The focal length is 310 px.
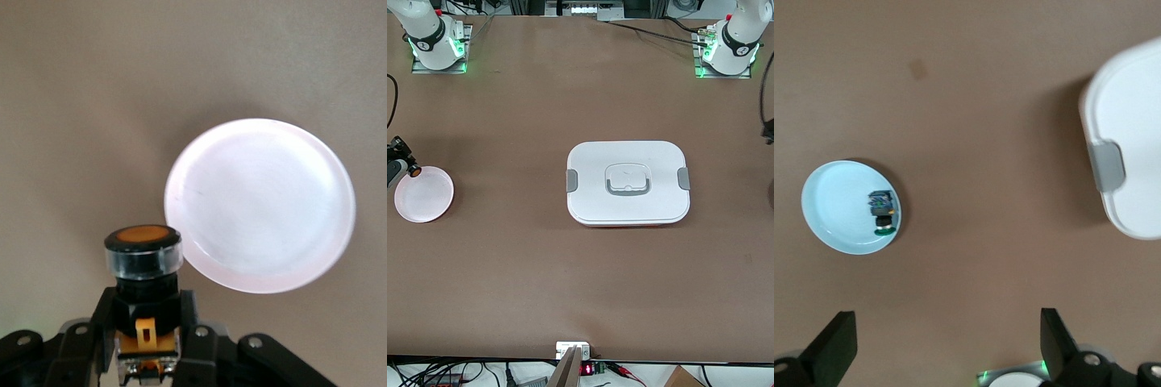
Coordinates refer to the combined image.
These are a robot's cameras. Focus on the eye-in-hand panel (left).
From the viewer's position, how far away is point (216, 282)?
35.1 cm

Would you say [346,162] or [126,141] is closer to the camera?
[346,162]

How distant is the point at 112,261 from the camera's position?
135 mm

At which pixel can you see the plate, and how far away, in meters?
[260,206], 0.332 meters

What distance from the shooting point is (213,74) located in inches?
12.27

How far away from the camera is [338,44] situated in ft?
0.921

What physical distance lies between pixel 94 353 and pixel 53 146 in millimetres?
329

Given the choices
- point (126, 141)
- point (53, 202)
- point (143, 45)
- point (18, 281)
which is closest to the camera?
point (143, 45)

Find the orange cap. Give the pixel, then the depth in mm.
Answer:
(143, 238), 139 mm

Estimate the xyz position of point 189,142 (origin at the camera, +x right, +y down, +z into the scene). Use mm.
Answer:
(-4, -55, 336)

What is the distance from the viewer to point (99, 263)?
16.06 inches

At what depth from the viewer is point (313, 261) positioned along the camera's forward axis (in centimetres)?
32.6

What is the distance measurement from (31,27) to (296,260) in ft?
1.288

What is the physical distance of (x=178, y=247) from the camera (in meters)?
0.142

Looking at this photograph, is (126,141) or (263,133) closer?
(263,133)

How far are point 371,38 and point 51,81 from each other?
12.88 inches

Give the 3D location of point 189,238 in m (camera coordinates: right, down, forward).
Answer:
(-0.006, 0.052, 0.356)

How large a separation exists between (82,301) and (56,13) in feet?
1.201

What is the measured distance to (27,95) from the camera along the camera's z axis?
36.9 centimetres
